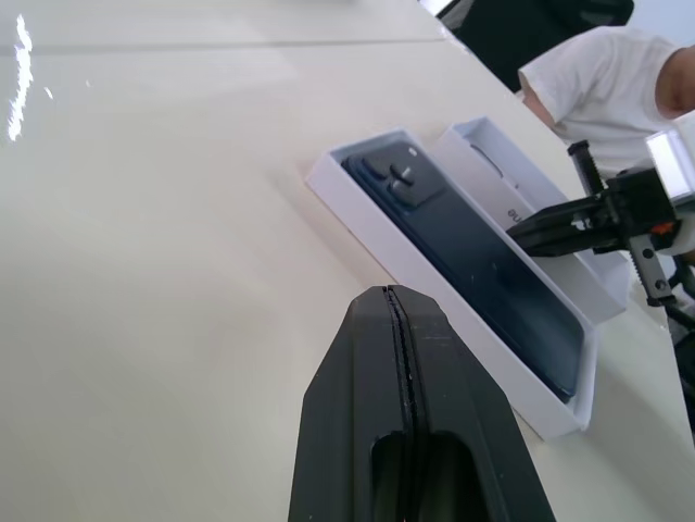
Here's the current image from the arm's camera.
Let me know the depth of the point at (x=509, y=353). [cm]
19.6 cm
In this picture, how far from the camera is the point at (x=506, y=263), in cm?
24.6 cm
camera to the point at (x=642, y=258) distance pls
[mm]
247 mm
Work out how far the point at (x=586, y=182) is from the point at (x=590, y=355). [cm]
12.8 cm
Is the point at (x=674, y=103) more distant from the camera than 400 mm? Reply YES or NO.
YES
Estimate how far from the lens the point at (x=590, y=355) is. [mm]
234 mm
